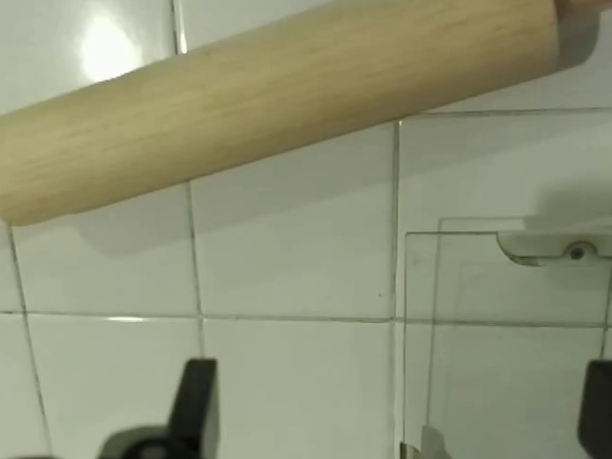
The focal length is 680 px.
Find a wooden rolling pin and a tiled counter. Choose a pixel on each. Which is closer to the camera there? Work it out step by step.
Wooden rolling pin: pixel (274, 92), depth ≈ 29.3 cm
Tiled counter: pixel (115, 400), depth ≈ 42.9 cm
Comparison: 29.3 < 42.9
Closer: wooden rolling pin
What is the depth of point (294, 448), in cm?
42.0
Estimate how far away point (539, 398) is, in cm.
38.2
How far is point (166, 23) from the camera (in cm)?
34.4
